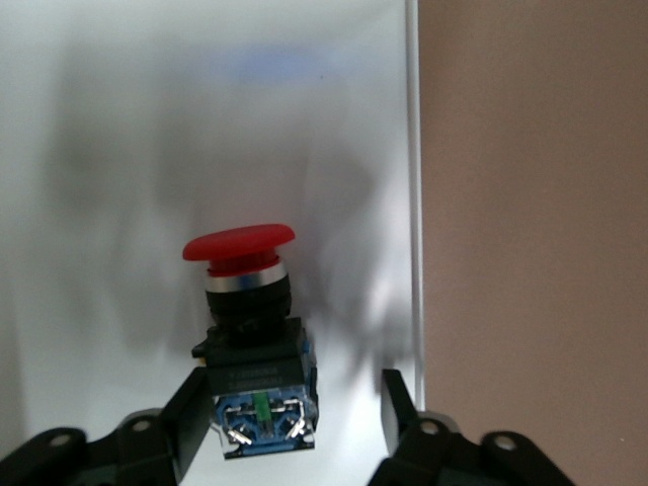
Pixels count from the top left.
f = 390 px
The camera sees point (x=439, y=424) at a depth of 11 centimetres.
From the lens, point (x=427, y=97) is about 29 centimetres away.
The photo places point (x=3, y=244) at a depth of 16 centimetres.
Relative to the camera, point (x=150, y=216) sits at a depth of 16 centimetres.
The distance from the camera to point (x=74, y=171) is 16 centimetres.
